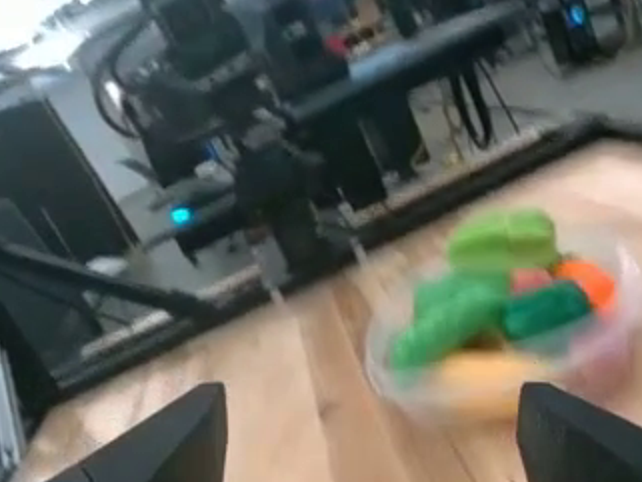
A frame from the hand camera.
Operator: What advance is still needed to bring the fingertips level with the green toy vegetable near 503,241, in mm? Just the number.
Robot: 328
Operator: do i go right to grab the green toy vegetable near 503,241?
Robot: Yes.
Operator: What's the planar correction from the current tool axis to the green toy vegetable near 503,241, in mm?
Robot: right 116 and down 63
